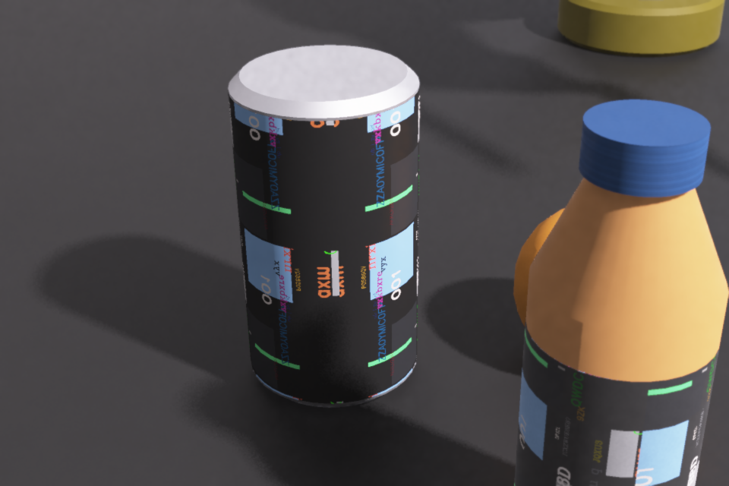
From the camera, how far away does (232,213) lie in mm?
533

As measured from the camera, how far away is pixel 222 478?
357 millimetres

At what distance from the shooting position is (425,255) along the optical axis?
49.1 centimetres

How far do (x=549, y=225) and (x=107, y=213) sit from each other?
9.75 inches

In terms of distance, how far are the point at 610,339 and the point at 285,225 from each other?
135 mm

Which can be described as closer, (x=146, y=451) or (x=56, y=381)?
(x=146, y=451)

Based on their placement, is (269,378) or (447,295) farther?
(447,295)

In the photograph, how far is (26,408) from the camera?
393mm

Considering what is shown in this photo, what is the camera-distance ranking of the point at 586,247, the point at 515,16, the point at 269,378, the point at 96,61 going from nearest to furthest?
the point at 586,247 < the point at 269,378 < the point at 96,61 < the point at 515,16

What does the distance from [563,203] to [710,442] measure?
0.192m

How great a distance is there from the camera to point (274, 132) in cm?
33.6

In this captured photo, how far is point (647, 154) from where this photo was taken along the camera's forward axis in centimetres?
23.9

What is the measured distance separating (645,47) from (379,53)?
41.2 cm

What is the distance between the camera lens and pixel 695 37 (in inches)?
28.92

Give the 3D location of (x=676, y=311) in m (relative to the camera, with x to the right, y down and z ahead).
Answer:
(0.075, 0.017, 0.250)

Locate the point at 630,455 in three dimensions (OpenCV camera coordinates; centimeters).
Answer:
(6.9, 5.5, 26.8)

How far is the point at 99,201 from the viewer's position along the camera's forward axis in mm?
548
